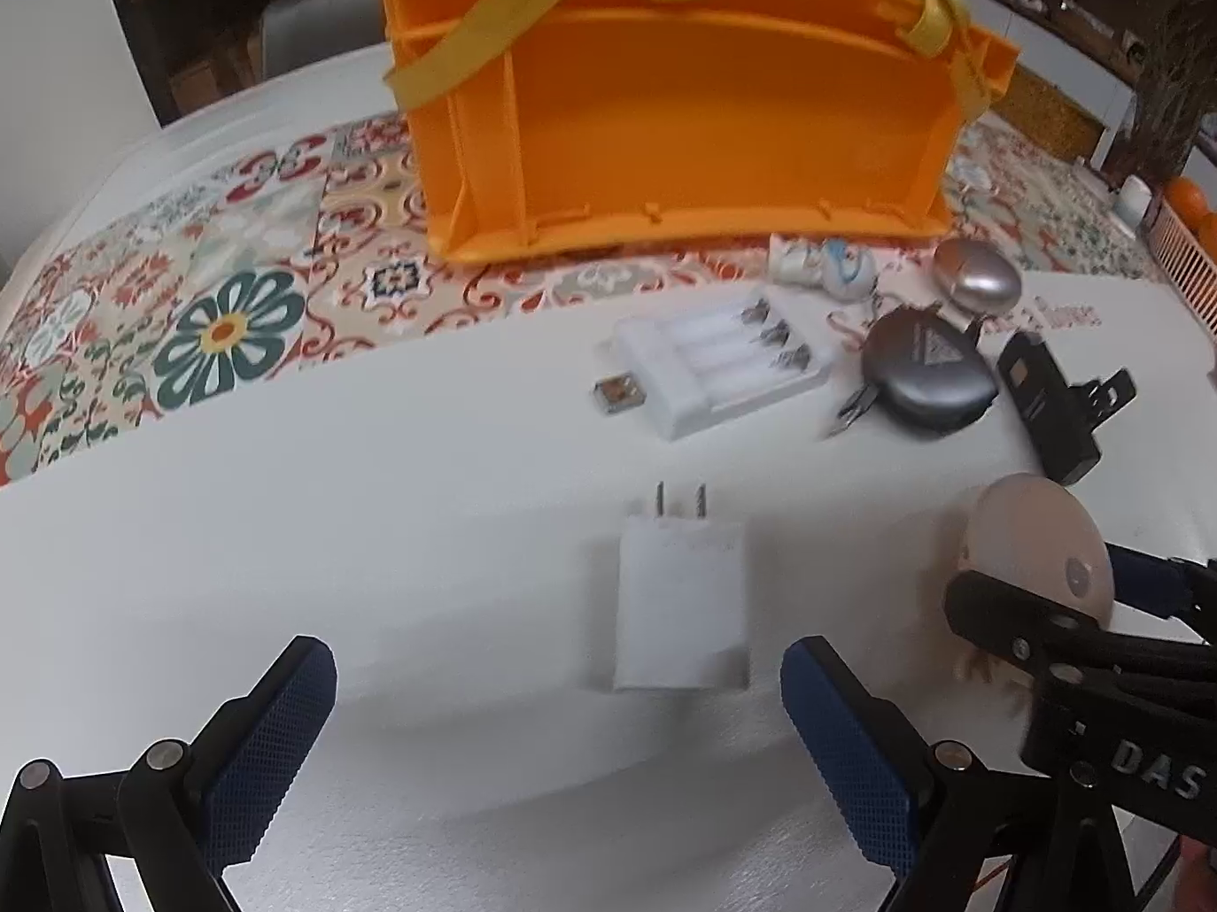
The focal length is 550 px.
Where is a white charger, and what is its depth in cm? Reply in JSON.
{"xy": [679, 567], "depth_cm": 14.0}
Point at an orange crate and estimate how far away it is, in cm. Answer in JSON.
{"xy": [768, 104], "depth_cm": 17.6}
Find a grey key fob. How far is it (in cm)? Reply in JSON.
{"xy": [926, 367], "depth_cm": 16.6}
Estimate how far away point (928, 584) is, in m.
0.153
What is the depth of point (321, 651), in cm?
10.3
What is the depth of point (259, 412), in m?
0.199
